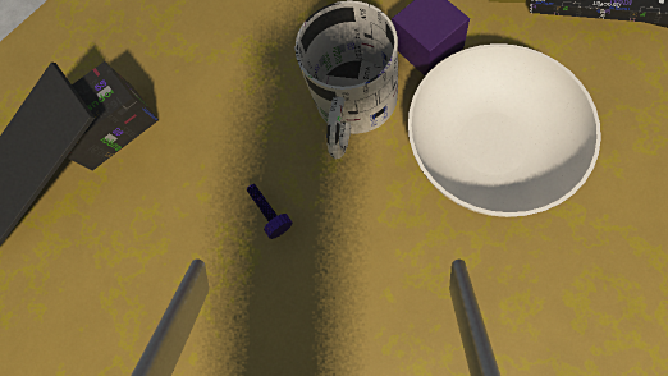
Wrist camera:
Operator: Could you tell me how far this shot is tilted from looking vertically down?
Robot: ~18 deg.
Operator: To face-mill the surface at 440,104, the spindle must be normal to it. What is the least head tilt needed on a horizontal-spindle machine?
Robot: ~49 deg.
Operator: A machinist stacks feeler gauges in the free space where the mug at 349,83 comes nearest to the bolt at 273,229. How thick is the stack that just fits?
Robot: ~65 mm.
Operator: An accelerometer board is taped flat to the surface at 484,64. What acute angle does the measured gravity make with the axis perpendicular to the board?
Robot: ~59 deg.
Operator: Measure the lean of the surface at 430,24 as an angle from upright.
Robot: ~90 deg.
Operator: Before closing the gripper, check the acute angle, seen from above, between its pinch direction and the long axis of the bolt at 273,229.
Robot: ~53 deg.
